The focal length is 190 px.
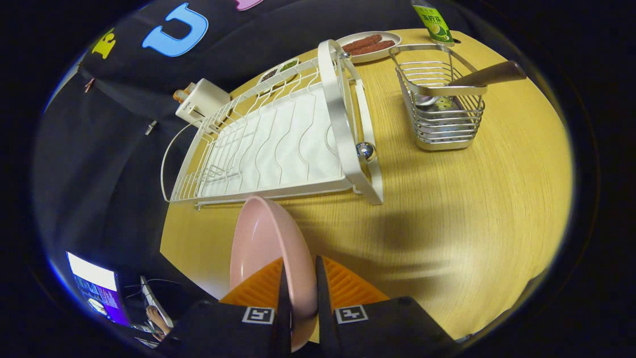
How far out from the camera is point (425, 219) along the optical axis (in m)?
0.149

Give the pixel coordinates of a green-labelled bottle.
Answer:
(431,21)

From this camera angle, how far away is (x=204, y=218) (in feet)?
1.136

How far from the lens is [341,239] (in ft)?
0.598

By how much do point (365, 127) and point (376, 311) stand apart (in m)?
0.227

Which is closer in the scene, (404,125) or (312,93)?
(404,125)

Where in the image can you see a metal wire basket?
(442, 109)

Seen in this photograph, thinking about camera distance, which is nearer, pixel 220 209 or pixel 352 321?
pixel 352 321

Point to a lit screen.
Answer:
[95,291]

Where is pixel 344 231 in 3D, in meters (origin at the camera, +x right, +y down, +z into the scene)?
(0.028, 0.063, 0.185)

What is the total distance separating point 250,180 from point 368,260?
0.778 feet

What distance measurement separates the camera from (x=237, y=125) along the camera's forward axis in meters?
0.438

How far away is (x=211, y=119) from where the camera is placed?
406 millimetres

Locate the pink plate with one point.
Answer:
(269, 251)

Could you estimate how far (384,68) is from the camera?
0.938 feet

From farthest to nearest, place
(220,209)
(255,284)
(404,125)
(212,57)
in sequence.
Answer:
(212,57) → (220,209) → (404,125) → (255,284)

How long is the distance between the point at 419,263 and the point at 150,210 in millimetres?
1072

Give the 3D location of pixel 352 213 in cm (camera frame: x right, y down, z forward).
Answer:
(3.6, 4.2, 19.1)

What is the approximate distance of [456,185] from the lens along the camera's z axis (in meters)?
0.147

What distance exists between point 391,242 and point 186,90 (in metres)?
0.718

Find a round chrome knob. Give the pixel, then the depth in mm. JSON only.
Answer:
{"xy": [366, 151], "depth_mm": 157}

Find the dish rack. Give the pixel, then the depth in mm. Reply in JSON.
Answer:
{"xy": [277, 143], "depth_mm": 315}

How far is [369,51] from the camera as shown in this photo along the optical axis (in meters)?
0.299
